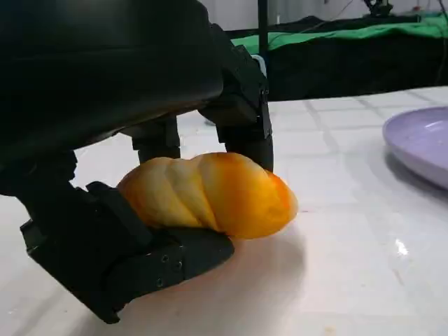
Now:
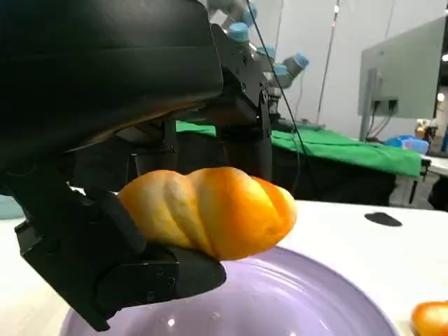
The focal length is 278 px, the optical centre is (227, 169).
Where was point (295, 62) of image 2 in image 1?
out of view
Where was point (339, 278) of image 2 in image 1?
out of view
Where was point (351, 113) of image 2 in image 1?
out of view
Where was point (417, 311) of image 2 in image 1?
out of view
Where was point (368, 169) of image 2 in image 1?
out of view
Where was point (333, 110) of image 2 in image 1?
out of view
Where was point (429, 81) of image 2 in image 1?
out of view
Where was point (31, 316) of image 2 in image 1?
[342, 175]
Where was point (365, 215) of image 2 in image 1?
out of view
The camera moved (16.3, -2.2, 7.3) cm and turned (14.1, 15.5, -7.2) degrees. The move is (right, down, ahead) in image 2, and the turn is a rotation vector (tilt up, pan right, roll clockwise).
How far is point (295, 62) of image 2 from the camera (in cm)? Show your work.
In image 1: out of view, so can't triangulate
Depth by eye ≈ 130.3 cm
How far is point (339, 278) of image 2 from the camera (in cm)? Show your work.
In image 1: out of view, so can't triangulate
Depth by eye ≈ 22.7 cm
